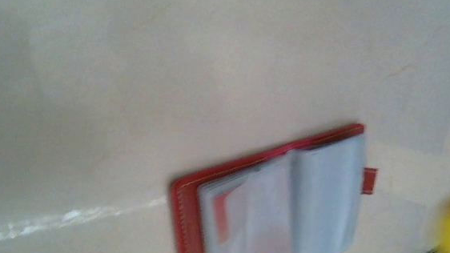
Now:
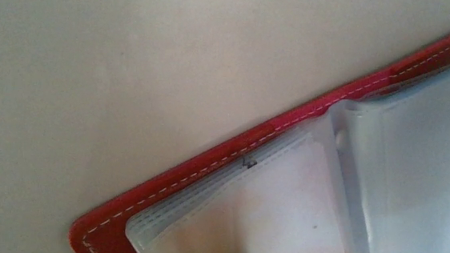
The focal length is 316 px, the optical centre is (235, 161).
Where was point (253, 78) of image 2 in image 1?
[247, 138]
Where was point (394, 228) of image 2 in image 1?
[308, 228]
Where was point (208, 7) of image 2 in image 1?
[235, 106]
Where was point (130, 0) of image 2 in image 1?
[208, 101]
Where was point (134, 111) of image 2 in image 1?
[199, 145]
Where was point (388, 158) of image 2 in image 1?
[305, 185]
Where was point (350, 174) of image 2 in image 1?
[287, 190]
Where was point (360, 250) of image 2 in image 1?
[290, 238]
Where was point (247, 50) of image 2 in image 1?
[246, 125]
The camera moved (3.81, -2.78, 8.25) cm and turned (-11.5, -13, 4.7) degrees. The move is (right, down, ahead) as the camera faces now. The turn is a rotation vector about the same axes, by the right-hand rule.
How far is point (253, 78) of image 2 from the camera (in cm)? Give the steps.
Same point in image 1: (247, 138)
Lens distortion: small
With the camera's turn undone = (247, 138) rotated by (11.5, 13, -4.7) degrees = (318, 66)
Shift in x = 318 - 253 = 65 px
Pixels from centre = 318 - 235 = 83 px
Depth = (focal length * move right - pixels from centre * move ahead) / shift = (316 * 3.81 - 83 * 8.25) / 65 = (1203.96 - 684.75) / 65 = 519.21 / 65 = 8.0 cm
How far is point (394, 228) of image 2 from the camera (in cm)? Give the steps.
Same point in image 1: (308, 228)
Lens distortion: small
With the camera's turn undone = (308, 228) rotated by (11.5, 13, -4.7) degrees = (390, 157)
Shift in y = 157 - 228 = -71 px
Pixels from centre = 157 - 161 = -4 px
Depth = (focal length * move down - pixels from centre * move ahead) / shift = (316 * (-2.78) - (-4) * 8.25) / (-71) = (-878.48 - (-33)) / (-71) = -845.48 / (-71) = 11.9 cm
